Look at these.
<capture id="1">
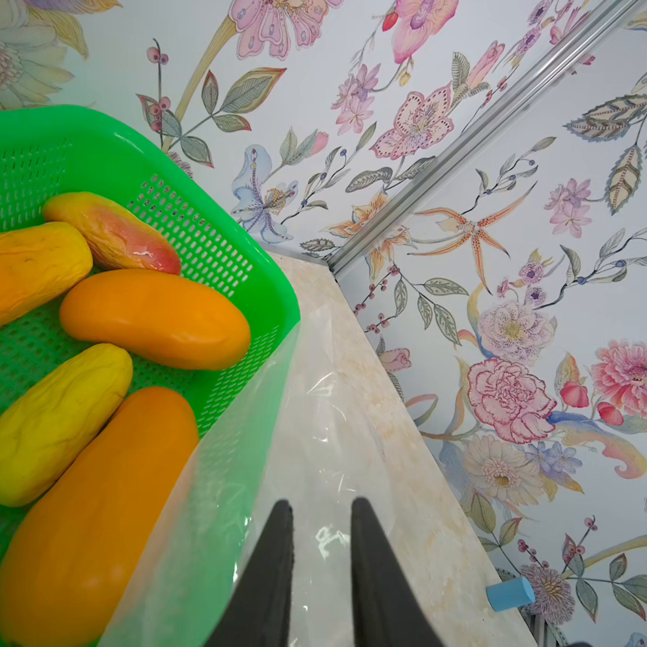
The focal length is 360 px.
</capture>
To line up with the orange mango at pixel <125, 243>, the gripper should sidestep left.
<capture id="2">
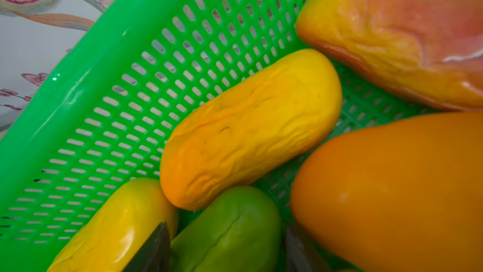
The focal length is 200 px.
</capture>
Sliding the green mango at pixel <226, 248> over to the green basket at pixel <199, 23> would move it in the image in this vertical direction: up.
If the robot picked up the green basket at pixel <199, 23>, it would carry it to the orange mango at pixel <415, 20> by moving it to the right in the frame.
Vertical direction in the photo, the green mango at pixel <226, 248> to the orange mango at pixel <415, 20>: up.
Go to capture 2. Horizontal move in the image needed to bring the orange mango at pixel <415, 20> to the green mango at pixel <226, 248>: left.
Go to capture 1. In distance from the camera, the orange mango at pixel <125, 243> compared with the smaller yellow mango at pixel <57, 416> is farther.
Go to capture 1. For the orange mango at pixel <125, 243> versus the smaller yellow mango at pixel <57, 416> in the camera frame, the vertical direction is up.
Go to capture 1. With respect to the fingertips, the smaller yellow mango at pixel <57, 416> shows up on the left side of the frame.
